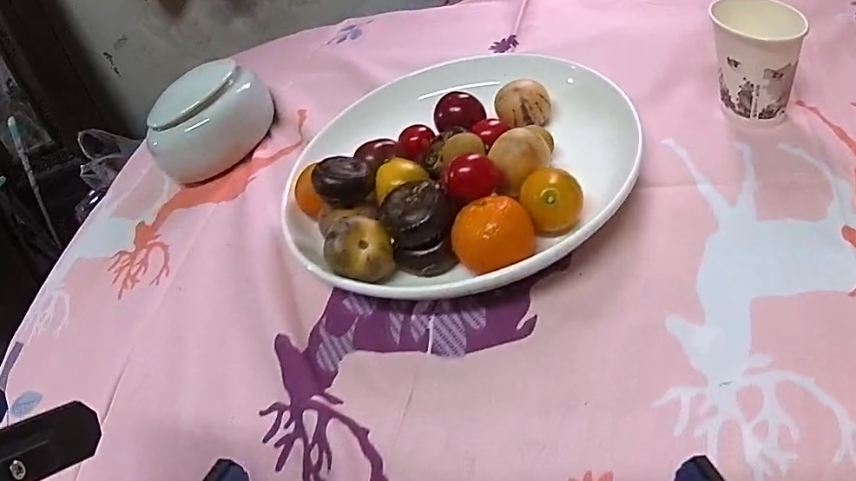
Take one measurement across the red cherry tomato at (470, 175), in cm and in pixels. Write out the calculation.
Physical span ≈ 3.3 cm
Opposite edges: (443, 186), (496, 167)
Span in the image = sqrt((496 - 443)^2 + (186 - 167)^2) = 56 px
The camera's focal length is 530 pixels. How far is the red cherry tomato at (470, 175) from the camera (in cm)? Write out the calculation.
Distance from the camera = focal length * physical span / span in the image = 530 * 3.3 / 56 = 31.2 cm
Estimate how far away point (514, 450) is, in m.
0.257
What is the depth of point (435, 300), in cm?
31.8
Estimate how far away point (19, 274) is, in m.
1.405
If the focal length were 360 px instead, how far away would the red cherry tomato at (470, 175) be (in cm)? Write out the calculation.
Distance from the camera = focal length * physical span / span in the image = 360 * 3.3 / 56 = 21.2 cm
